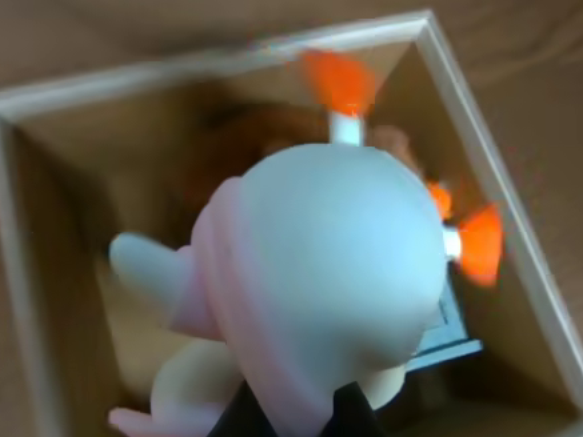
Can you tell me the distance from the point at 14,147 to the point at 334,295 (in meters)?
0.144

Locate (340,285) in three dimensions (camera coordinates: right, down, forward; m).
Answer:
(0.010, 0.013, 0.085)

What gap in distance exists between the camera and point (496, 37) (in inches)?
13.03

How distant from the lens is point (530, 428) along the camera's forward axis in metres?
0.182

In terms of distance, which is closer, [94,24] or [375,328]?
[375,328]

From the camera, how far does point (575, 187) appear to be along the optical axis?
308mm

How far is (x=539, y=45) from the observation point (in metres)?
0.336

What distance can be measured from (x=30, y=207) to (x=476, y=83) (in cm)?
29.7

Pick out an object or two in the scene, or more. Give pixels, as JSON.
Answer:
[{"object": "pale toy", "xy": [328, 255]}]

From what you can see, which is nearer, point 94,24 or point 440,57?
point 440,57

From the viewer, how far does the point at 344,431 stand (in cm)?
6.2

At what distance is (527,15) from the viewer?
1.125 ft

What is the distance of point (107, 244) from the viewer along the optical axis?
24.2 cm

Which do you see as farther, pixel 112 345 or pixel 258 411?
pixel 112 345

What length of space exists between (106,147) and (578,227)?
30.6 centimetres

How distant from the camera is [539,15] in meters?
0.345

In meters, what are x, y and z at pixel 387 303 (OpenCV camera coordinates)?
(0.019, 0.017, 0.085)

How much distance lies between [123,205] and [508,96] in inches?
11.02
